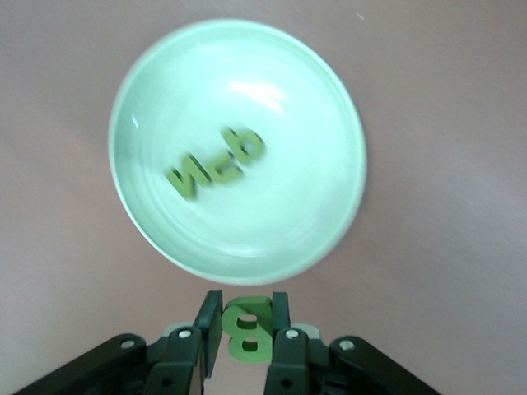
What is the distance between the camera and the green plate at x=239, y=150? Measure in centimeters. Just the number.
25.4
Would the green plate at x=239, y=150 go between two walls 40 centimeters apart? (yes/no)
Yes
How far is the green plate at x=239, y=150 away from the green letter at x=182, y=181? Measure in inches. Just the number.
2.3
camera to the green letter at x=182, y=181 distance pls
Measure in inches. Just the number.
10.7
